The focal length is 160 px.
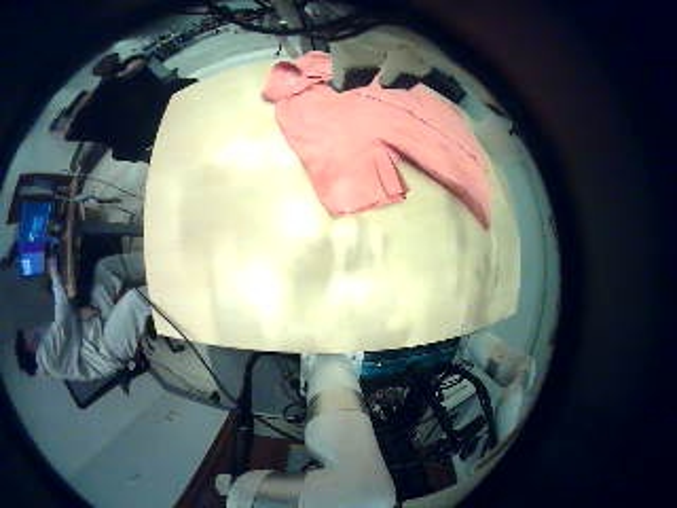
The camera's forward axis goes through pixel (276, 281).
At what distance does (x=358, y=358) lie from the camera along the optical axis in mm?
298

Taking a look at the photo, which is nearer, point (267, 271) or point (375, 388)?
point (267, 271)

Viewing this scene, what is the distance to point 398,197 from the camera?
8.12 inches

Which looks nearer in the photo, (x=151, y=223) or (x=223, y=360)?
(x=151, y=223)

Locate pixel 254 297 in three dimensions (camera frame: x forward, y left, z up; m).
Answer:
(0.281, 0.039, -0.028)

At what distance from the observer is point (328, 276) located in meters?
0.253

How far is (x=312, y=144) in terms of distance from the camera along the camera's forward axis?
20.1cm

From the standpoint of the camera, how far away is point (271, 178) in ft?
0.792

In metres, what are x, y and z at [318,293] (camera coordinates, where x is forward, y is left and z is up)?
(0.260, -0.070, -0.019)

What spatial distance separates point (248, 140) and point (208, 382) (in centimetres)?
175.7

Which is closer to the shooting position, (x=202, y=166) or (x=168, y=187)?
(x=202, y=166)

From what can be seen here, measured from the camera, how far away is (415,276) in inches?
8.82

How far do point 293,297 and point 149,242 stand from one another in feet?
1.171

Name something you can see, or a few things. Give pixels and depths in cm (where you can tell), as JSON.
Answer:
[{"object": "table", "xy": [318, 255], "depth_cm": 25.0}, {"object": "shirt", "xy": [381, 132]}]

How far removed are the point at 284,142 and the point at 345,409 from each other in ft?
1.408

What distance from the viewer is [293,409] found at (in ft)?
1.651

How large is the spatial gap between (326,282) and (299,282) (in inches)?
1.80

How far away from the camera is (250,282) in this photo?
278 mm
